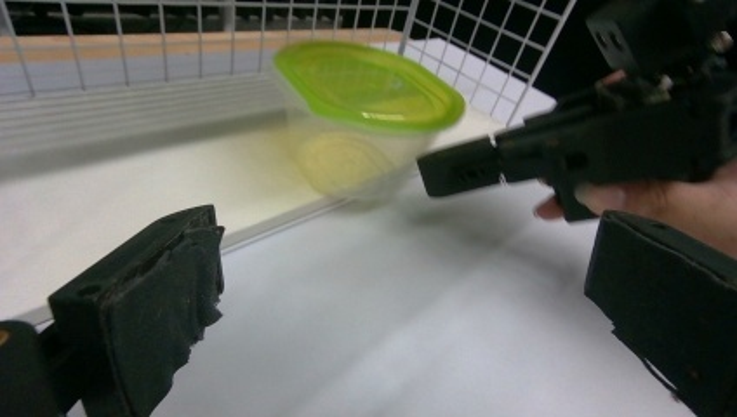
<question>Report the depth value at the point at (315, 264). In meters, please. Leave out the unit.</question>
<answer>0.202</answer>
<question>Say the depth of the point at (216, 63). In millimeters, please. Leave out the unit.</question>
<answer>311</answer>
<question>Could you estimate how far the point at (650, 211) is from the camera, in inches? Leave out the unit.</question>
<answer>6.6</answer>
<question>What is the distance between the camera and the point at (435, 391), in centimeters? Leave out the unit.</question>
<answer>16.6</answer>
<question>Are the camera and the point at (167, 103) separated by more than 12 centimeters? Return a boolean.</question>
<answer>True</answer>
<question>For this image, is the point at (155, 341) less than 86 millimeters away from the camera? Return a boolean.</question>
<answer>True</answer>
